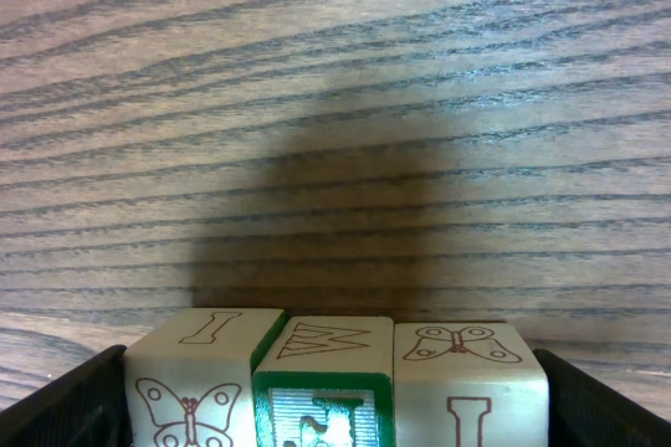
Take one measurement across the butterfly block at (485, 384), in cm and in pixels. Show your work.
Physical size ≈ 2.7 cm
Opposite edges: (395, 384), (547, 384)
Size in pixels = 547 − 395 = 152 px
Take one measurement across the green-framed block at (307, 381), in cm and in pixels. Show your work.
Physical size ≈ 2.6 cm
Opposite edges: (252, 381), (392, 381)
Size in pixels = 392 − 252 = 140 px
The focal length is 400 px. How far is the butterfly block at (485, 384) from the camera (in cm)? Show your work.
Distance = focal length × physical size ÷ size in pixels = 400 × 2.7 ÷ 152 = 7.1 cm
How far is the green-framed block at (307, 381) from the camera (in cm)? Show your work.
Distance = focal length × physical size ÷ size in pixels = 400 × 2.6 ÷ 140 = 7.4 cm
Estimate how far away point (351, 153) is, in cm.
10.6
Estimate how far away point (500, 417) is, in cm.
7.2
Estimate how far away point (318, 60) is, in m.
0.104
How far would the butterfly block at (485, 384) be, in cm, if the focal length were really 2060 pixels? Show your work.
Distance = focal length × physical size ÷ size in pixels = 2060 × 2.7 ÷ 152 = 36.6 cm
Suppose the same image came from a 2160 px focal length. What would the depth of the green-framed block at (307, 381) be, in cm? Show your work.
Distance = focal length × physical size ÷ size in pixels = 2160 × 2.6 ÷ 140 = 40.1 cm
